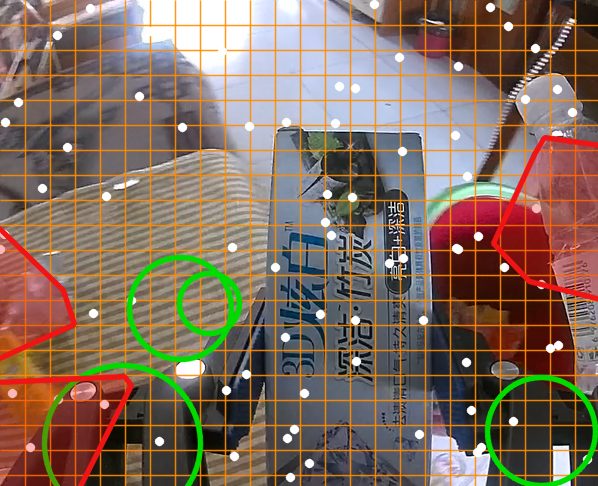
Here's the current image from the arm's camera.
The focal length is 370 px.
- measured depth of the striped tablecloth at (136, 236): 360 millimeters
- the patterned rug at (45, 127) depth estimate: 467 millimeters
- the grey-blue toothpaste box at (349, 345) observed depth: 96 millimeters
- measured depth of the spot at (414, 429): 89 millimeters
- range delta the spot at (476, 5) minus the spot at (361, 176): 1612 millimeters
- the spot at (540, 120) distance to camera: 138 millimeters
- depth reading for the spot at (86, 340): 296 millimeters
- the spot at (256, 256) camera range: 351 millimeters
